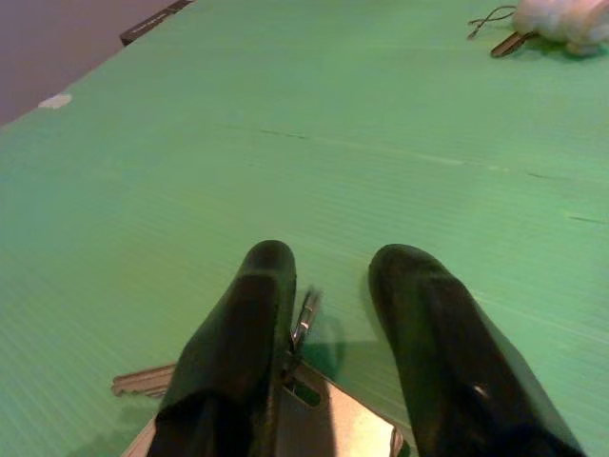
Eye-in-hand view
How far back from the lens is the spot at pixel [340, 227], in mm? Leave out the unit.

141

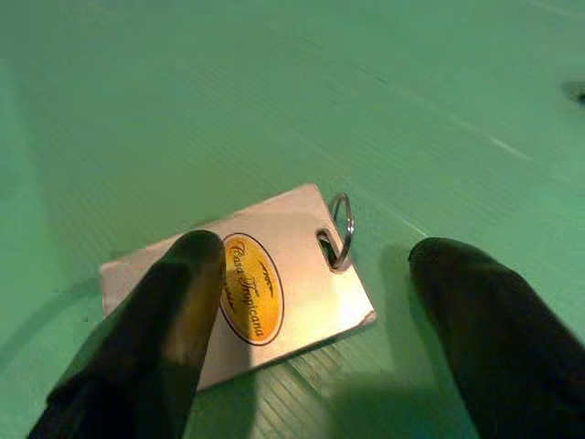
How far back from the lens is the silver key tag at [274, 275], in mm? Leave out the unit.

110

